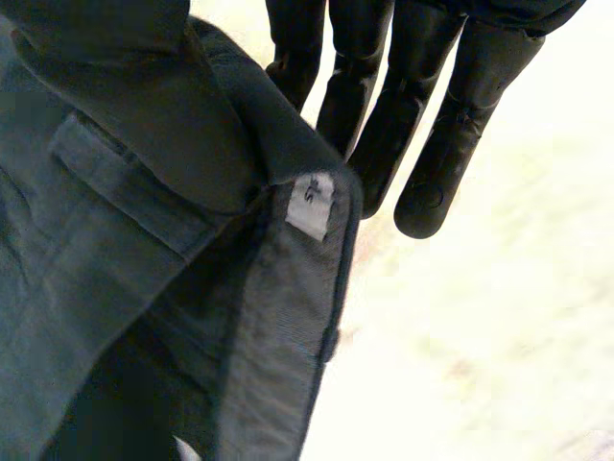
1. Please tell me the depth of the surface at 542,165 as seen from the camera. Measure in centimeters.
approximately 61.4 cm
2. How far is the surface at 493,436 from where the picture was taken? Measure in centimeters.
approximately 64.1 cm
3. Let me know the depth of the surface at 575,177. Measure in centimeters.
approximately 59.9 cm
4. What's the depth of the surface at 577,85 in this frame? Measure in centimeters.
approximately 59.6 cm
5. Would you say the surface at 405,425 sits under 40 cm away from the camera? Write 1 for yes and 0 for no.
0
